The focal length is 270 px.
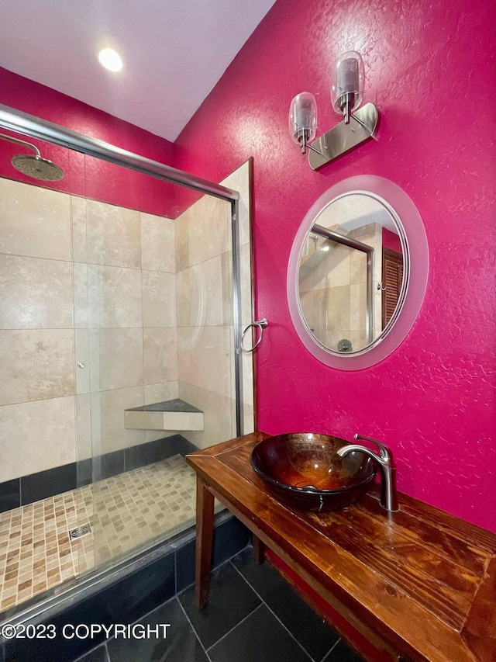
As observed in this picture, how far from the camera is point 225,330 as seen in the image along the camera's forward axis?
165cm

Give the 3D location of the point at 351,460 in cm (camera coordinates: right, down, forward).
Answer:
(35, 44, 90)

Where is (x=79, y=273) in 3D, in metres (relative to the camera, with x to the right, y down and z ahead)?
(-1.11, -0.38, 1.74)

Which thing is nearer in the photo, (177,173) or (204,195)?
(177,173)

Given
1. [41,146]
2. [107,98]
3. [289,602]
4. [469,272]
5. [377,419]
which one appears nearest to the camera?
[469,272]

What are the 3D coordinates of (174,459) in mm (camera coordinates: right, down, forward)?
(-533, 936, 1931)

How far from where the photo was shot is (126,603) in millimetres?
1082

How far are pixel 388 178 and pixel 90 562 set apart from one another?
6.29ft

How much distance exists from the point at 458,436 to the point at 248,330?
38.6 inches

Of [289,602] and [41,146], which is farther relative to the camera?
[41,146]

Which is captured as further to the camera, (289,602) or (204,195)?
(204,195)

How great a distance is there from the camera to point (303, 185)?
3.77ft

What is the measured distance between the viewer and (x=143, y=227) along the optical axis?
1.94 metres

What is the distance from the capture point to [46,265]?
1682 mm

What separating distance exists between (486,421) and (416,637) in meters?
0.50

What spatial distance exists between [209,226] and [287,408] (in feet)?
4.01

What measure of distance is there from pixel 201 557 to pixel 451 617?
0.97 metres

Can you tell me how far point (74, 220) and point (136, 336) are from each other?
33.0 inches

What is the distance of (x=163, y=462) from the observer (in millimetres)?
1908

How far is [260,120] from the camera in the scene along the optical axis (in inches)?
53.3

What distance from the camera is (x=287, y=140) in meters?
1.21

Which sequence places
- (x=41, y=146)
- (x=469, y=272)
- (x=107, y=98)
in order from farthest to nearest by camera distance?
(x=107, y=98) → (x=41, y=146) → (x=469, y=272)

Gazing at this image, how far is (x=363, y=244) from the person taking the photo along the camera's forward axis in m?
0.96
